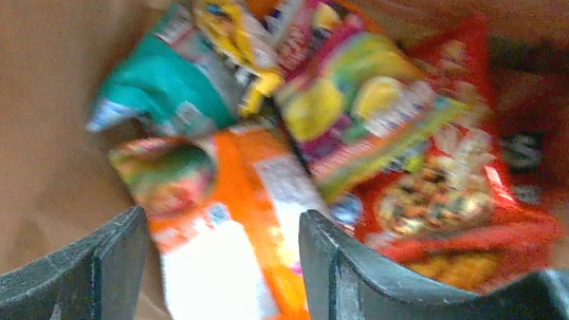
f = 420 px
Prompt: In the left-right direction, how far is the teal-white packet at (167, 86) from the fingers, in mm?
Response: Maybe 45 mm to the left.

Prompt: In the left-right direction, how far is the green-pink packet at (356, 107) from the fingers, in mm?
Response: Maybe 74 mm to the right.

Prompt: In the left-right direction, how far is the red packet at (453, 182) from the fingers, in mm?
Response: Maybe 123 mm to the right.

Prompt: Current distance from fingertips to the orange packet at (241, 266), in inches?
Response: About 4.4 in.

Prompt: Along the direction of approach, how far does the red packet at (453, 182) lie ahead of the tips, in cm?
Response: 5.9 cm in the pointing direction.

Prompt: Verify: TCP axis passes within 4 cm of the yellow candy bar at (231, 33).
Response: Yes.

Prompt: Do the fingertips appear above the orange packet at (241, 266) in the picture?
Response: Yes.

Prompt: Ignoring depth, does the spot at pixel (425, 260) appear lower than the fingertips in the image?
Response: Yes.

